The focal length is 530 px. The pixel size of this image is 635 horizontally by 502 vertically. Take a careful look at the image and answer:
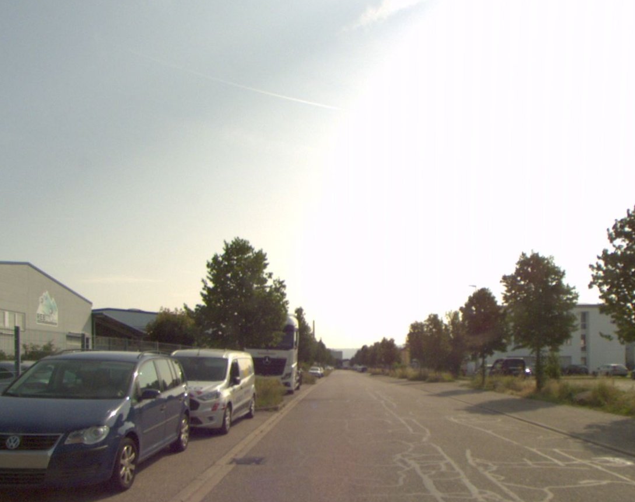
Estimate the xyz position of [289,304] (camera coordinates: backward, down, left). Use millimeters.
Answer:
(-18440, 1927, 922)

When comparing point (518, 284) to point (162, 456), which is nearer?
point (162, 456)

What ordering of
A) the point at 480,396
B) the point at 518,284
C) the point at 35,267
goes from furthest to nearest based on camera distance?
the point at 35,267
the point at 480,396
the point at 518,284

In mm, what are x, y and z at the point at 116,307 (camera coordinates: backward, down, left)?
(-67784, 7469, 25038)

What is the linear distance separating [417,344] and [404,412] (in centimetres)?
3749

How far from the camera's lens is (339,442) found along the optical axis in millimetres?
10375

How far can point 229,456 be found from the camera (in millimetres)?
8866

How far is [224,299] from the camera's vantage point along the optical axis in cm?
1777

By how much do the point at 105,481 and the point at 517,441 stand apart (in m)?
8.44

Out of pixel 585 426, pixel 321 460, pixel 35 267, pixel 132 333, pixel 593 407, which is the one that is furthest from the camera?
pixel 132 333

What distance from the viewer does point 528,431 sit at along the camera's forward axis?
39.9ft

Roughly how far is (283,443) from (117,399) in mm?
3989

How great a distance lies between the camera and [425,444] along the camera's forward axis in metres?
9.96

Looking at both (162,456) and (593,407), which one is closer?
(162,456)

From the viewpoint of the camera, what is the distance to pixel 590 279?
15.2 m

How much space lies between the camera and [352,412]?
53.8 feet

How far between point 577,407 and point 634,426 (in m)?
4.20

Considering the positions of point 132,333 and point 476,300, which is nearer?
point 476,300

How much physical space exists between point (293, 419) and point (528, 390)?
12169mm

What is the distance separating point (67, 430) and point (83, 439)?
0.25 m

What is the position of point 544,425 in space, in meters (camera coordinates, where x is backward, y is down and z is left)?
(-12.82, 4.42, -5.89)

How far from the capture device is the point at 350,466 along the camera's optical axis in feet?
26.3

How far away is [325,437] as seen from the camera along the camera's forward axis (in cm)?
1091
